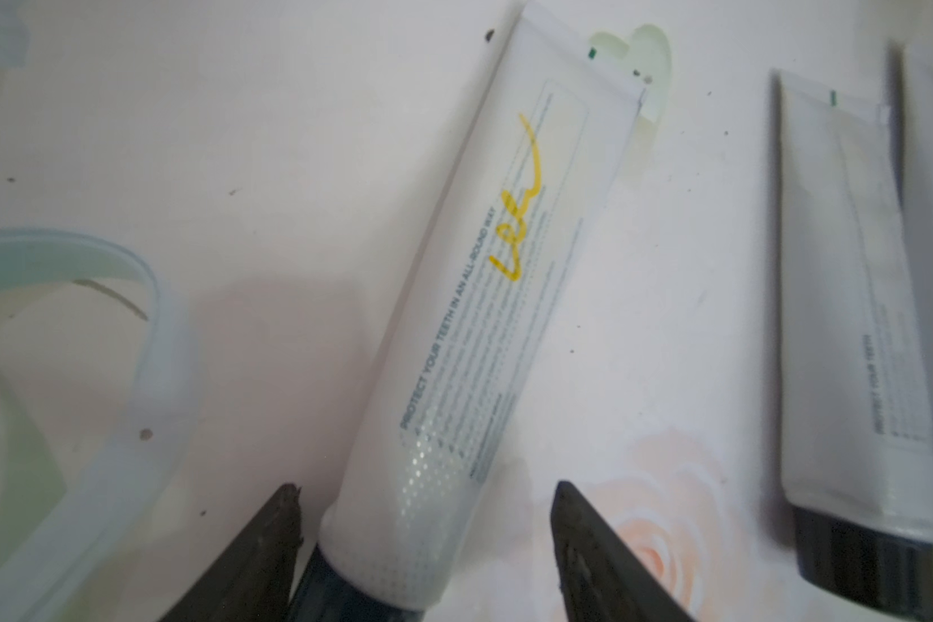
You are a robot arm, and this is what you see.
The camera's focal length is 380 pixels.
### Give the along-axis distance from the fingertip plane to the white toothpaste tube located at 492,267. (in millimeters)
29 millimeters.

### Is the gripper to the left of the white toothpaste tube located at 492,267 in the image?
Yes.

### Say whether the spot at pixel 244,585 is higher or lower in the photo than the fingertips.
Lower.

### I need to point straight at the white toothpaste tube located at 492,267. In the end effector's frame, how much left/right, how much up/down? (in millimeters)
15 millimeters to the right; 49 millimeters up.

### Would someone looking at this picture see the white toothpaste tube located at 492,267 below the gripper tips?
No.

